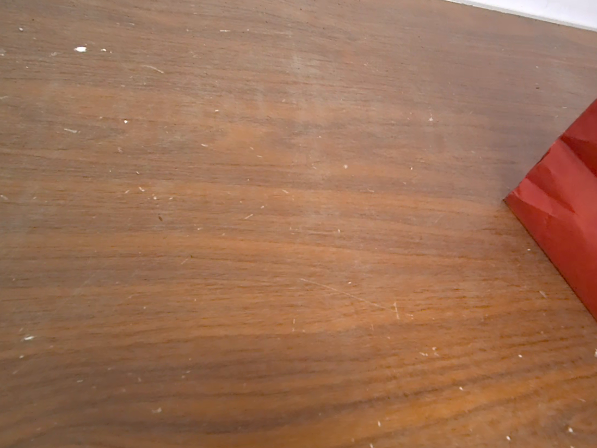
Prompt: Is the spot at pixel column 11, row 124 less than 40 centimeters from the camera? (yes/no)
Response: yes

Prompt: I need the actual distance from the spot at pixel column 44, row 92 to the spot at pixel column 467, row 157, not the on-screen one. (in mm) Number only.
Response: 262

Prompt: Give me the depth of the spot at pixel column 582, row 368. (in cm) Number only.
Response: 17.9

